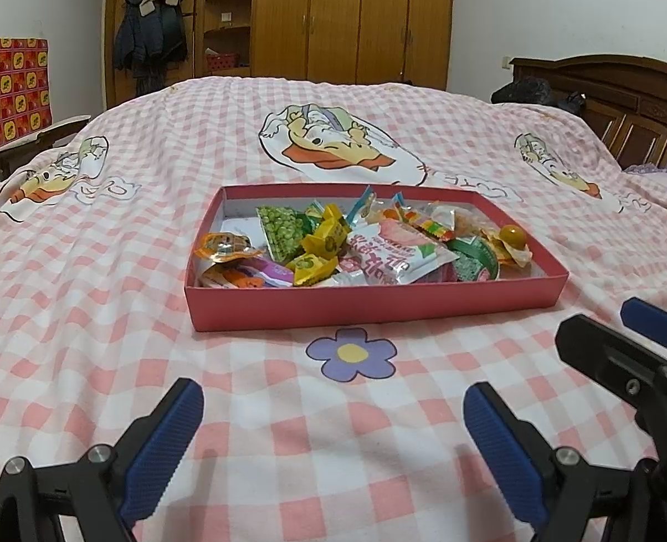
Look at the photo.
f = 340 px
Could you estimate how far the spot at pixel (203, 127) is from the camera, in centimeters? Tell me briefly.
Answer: In this image, the depth of the spot at pixel (203, 127) is roughly 52.0 centimeters.
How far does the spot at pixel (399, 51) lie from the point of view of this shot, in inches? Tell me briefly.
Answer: The spot at pixel (399, 51) has a depth from the camera of 90.8 inches.
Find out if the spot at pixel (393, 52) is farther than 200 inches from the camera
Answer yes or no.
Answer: No
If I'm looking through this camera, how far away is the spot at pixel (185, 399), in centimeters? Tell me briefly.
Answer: The distance from the camera to the spot at pixel (185, 399) is 9.5 centimeters.
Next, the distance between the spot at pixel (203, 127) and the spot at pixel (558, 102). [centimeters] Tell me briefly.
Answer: From the spot at pixel (203, 127) to the spot at pixel (558, 102) it is 128.6 centimeters.
